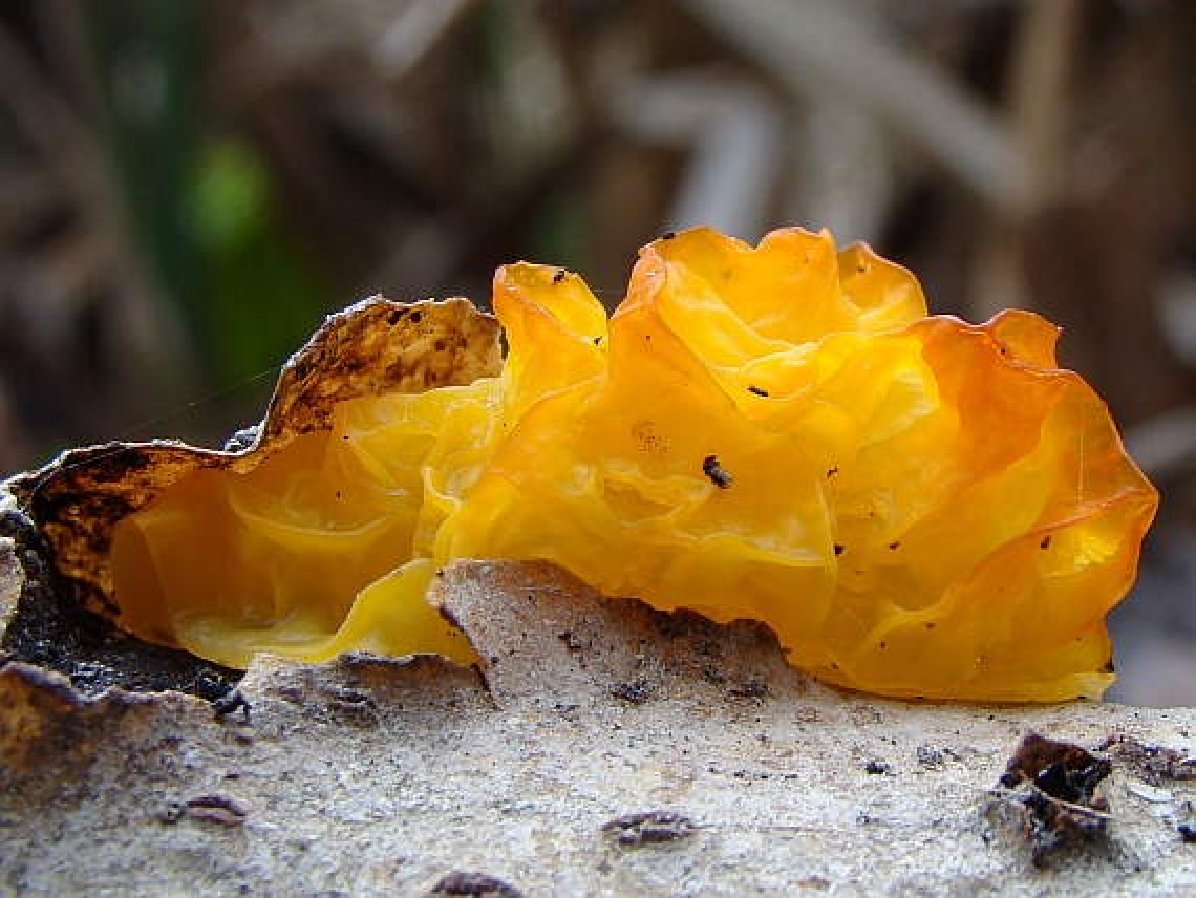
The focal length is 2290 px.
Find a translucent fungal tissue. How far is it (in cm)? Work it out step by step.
Location: (699, 481)
Opposite edges: (120, 523), (1136, 473)
Span in pixels = √((1136 - 120)² + (523 - 473)²) = 1017 px
Physical span ≈ 4.3 cm
Depth = focal length × physical span / span in pixels = 2290 × 4.3 / 1017 = 9.7 cm
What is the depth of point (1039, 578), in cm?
9.7
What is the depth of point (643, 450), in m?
0.095
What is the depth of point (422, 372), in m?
0.101
